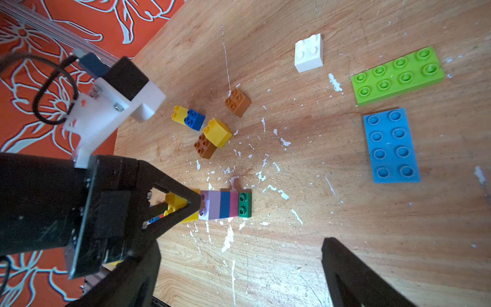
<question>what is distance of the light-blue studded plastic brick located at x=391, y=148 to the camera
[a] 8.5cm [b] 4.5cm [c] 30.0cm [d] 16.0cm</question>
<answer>d</answer>
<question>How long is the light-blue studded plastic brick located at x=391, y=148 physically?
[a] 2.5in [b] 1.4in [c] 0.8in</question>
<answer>a</answer>
